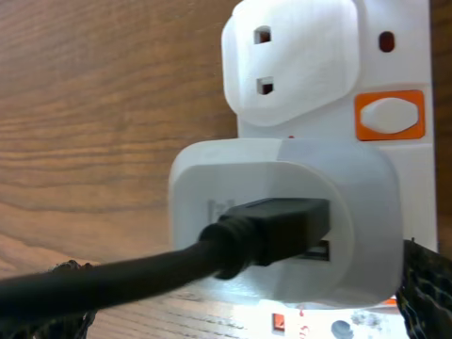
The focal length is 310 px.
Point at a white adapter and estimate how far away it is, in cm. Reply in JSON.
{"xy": [326, 57], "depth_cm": 9.8}
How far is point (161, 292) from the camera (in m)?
0.036
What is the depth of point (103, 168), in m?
0.185
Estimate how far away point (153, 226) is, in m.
0.170
